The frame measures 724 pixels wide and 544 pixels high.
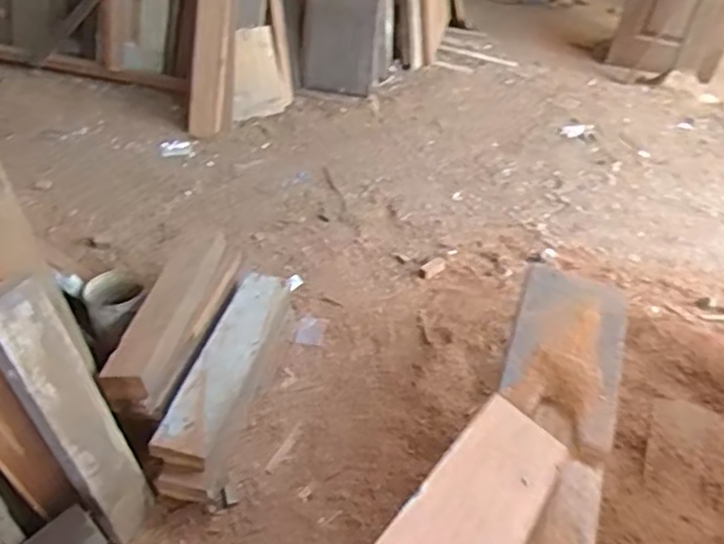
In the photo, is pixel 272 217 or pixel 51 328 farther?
pixel 272 217

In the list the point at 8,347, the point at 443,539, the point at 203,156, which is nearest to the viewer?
the point at 443,539

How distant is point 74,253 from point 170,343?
0.698 m

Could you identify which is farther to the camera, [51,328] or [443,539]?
[51,328]

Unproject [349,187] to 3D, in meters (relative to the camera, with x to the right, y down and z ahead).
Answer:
(-0.052, -0.346, 2.736)

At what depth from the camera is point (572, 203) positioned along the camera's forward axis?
9.034 feet

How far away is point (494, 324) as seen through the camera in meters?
2.023

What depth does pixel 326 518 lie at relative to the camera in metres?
1.594

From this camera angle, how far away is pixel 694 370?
1.664 metres

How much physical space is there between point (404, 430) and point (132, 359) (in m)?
0.702

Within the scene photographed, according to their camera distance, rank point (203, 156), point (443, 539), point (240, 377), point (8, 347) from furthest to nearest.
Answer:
point (203, 156) > point (240, 377) > point (8, 347) > point (443, 539)

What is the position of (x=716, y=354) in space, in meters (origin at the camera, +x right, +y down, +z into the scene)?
(0.879, 0.204, 1.667)

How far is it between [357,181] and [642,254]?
1.145m

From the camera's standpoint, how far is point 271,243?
2.370 m

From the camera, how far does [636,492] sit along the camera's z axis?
1239 millimetres

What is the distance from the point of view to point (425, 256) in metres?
2.405

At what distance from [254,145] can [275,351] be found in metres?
1.226

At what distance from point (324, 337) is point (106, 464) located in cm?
80.3

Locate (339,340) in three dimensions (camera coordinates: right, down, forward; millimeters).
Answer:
(-68, 211, 2057)

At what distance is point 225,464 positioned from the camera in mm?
1669

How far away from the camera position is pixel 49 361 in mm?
1261

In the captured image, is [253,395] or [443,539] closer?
[443,539]

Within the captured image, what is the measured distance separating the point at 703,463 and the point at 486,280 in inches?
42.36
